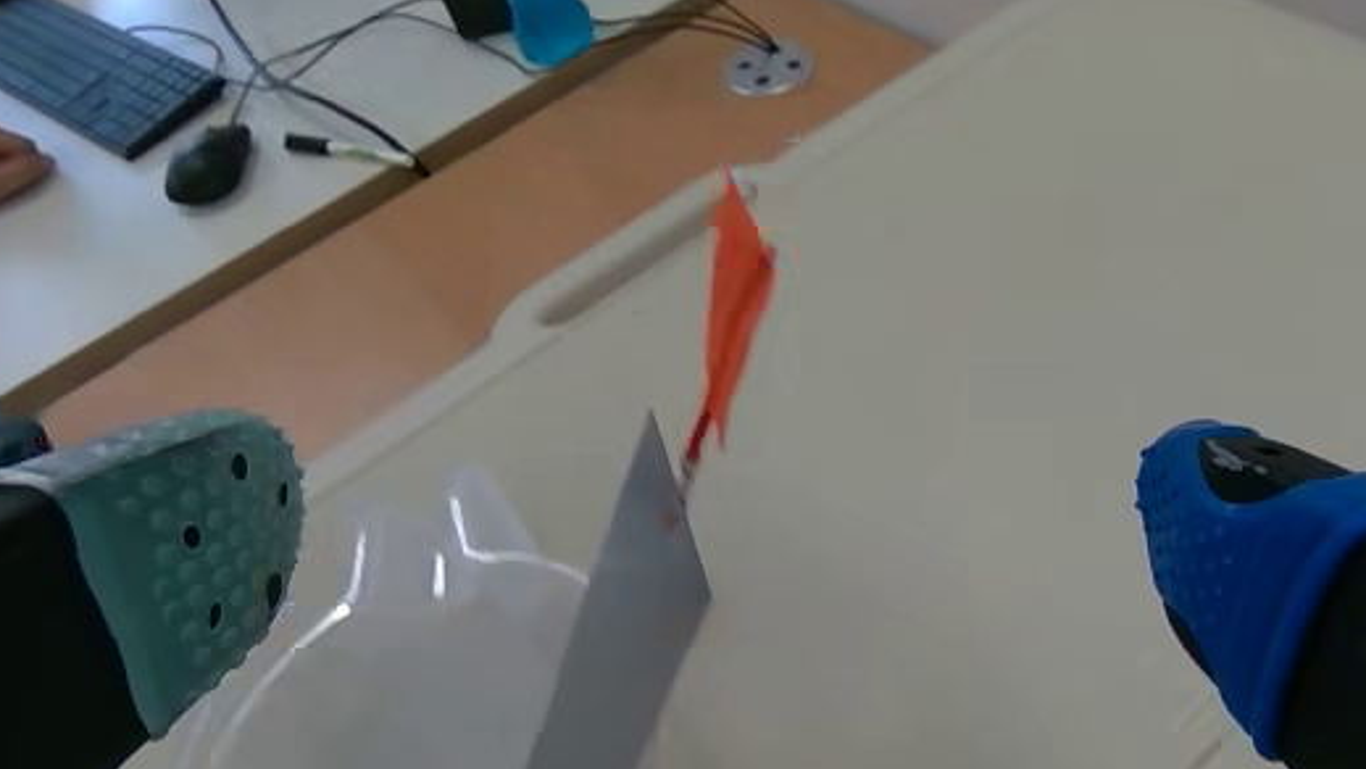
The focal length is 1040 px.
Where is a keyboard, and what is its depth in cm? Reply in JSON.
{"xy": [125, 93], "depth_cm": 93.9}
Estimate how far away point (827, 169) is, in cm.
40.9
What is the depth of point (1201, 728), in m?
0.26
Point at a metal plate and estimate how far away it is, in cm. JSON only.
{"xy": [756, 69], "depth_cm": 84.4}
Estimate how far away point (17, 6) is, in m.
1.08
